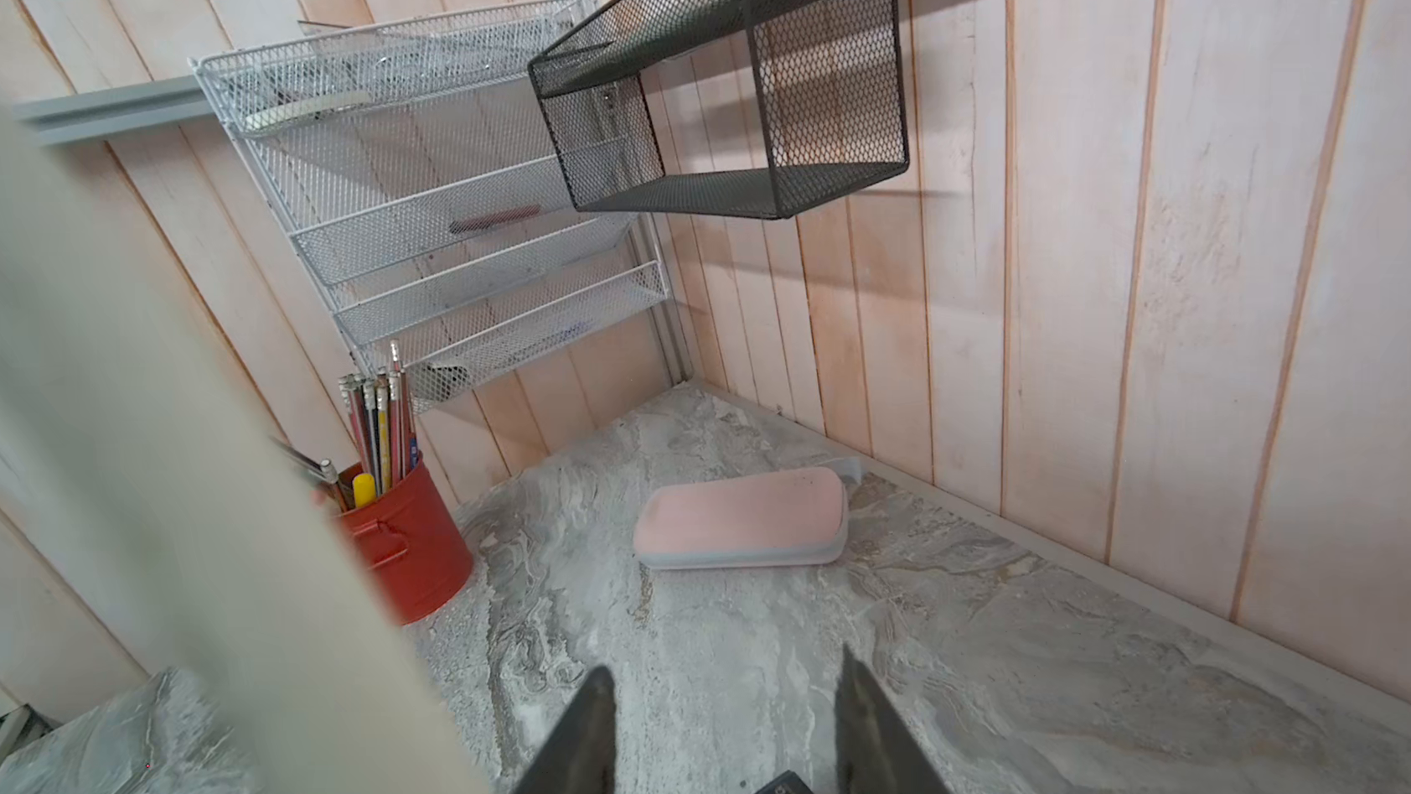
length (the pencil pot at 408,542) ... 10.9 cm
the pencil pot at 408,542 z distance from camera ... 47.4 cm
